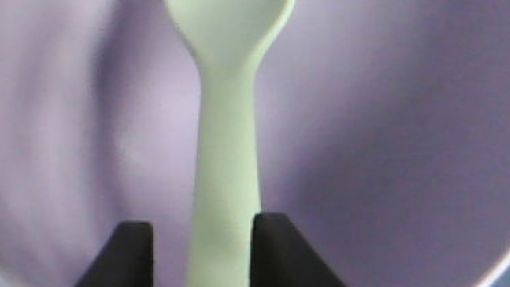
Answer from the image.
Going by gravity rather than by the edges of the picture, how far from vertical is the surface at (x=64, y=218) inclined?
29 deg

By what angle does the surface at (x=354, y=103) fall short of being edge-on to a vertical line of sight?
65 deg

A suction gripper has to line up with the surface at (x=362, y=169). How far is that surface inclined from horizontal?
49 deg

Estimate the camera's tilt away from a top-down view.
13 deg

